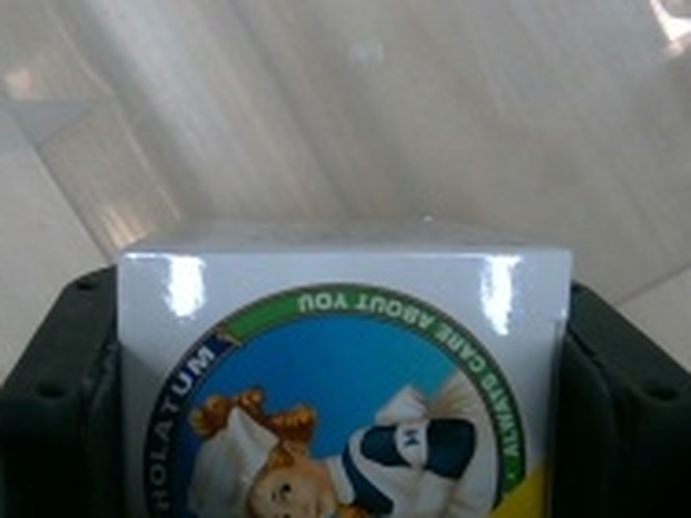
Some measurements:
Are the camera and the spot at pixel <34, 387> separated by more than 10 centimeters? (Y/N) N
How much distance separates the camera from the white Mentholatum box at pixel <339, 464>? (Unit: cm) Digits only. 8
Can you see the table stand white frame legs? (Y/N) N
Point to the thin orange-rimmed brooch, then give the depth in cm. Not in frame
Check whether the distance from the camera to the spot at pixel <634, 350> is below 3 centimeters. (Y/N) N
